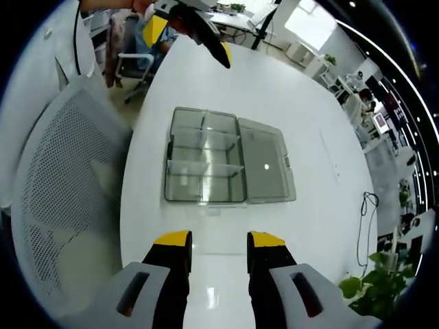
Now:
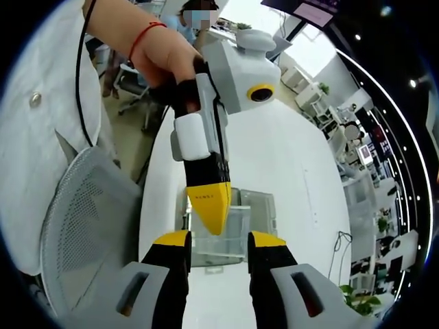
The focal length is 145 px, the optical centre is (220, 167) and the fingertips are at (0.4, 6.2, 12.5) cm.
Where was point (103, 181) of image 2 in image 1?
[89, 109]
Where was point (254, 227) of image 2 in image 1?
[262, 162]
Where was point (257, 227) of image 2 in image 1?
[265, 163]
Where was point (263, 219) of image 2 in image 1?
[272, 156]
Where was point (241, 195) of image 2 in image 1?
[241, 126]
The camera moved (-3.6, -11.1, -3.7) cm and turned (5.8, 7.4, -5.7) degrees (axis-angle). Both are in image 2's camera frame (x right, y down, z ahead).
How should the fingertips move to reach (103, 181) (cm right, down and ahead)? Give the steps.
In image 1: (89, 109)
Lens distortion: too large to triangulate
Estimated depth ~ 15.2 cm
Right of the camera ~ -16.1 cm
Down from the camera ~ 2.0 cm
Offset = (right, down, depth) - fingertips = (-16.1, 2.0, 15.2) - (0.4, 6.2, 12.5) = (-16.5, -4.2, 2.7) cm
Would closing now pinch that exact spot? no
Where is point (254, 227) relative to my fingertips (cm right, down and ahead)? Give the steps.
In image 1: (262, 162)
Lens distortion: too large to triangulate
Estimated depth ~ 30.8 cm
Right of the camera ~ 8.0 cm
Down from the camera ~ 13.8 cm
Offset = (right, down, depth) - fingertips = (8.0, 13.8, 30.8) - (0.4, 6.2, 12.5) = (7.6, 7.6, 18.3) cm
Would closing now pinch that exact spot? no
